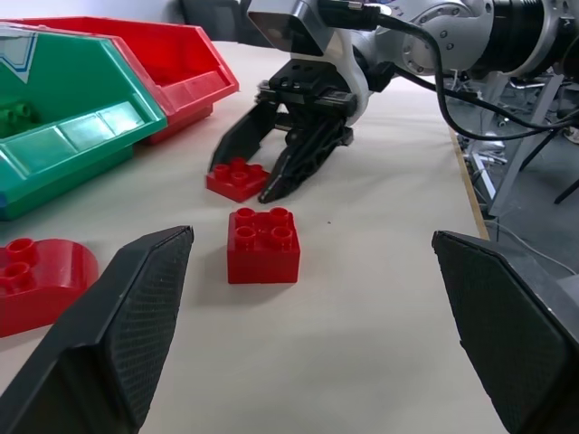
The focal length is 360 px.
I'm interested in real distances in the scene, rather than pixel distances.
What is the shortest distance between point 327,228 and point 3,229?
17.6cm

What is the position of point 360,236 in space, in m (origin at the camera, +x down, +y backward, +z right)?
(0.010, -0.197, 0.040)

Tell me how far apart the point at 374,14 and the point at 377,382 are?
0.189 meters

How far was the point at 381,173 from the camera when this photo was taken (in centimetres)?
26.5

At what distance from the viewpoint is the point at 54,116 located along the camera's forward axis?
272 mm

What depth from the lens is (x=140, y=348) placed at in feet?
0.218

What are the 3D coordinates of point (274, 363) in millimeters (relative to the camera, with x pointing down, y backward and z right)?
(53, -127, -5)

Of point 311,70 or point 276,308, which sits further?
point 311,70

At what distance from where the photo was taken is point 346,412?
0.369 ft

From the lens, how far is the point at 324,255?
0.183m

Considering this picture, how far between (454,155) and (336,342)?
22.9 centimetres

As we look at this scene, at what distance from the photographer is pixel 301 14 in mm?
193

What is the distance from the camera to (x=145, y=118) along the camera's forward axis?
9.63 inches

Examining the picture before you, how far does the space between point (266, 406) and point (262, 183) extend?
0.478 feet

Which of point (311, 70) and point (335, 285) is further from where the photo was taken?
point (311, 70)

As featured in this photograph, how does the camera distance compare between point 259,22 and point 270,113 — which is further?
point 270,113

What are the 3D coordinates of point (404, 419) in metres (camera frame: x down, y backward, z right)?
(0.064, -0.111, 0.037)

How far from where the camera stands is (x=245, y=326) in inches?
5.60

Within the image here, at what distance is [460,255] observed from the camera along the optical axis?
88 mm

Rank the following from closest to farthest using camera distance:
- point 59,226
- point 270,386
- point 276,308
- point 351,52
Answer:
1. point 270,386
2. point 276,308
3. point 59,226
4. point 351,52

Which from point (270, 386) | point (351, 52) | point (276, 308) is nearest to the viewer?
point (270, 386)

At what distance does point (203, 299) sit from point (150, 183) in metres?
0.115
